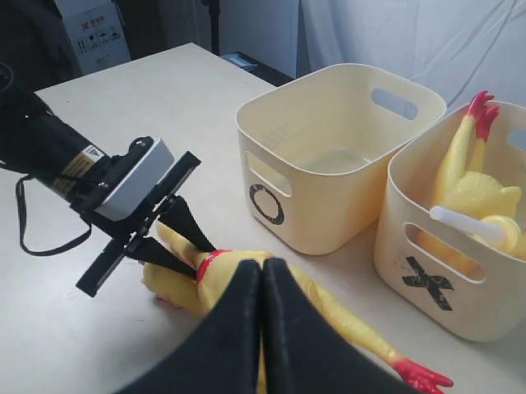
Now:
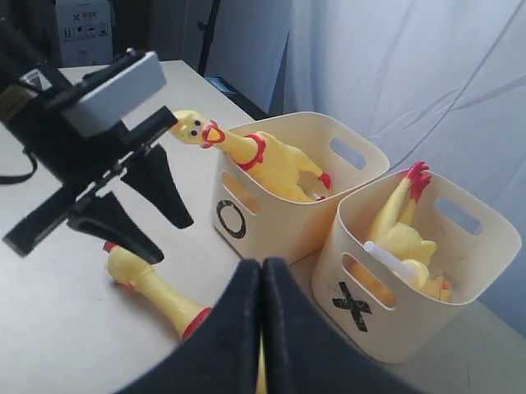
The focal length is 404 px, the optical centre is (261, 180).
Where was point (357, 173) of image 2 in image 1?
[408, 124]
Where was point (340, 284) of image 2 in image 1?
[408, 259]
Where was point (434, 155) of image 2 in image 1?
[497, 80]
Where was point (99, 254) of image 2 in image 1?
[133, 269]
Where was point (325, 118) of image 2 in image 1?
[358, 68]
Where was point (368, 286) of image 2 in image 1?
[444, 257]
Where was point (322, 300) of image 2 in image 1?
[390, 280]
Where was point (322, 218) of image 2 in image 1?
[372, 185]
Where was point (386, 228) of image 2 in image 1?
[454, 181]
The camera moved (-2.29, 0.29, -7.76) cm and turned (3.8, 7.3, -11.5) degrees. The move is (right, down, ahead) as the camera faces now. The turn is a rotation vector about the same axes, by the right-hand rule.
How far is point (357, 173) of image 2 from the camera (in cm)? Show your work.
Same point in image 1: (408, 124)
Lens distortion: small
Without the rotation = (408, 124) rotated by (-3.8, -7.3, 11.5) degrees = (357, 177)
Shift in y = 177 - 173 = 4 px, too small to triangulate
Depth: about 67.2 cm
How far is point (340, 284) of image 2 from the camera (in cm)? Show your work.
Same point in image 1: (408, 259)
Lens distortion: small
Without the rotation = (408, 259) rotated by (-3.8, -7.3, 11.5) degrees = (334, 306)
Shift in y = 306 - 284 = 22 px
Pixels from centre = 306 - 180 = 126 px
Depth = (focal length * move down - pixels from centre * move ahead) / shift = (404 * 0.29 - 126 * (-7.76)) / 22 = (117.16 - (-977.76)) / 22 = 1094.92 / 22 = 49.8 cm
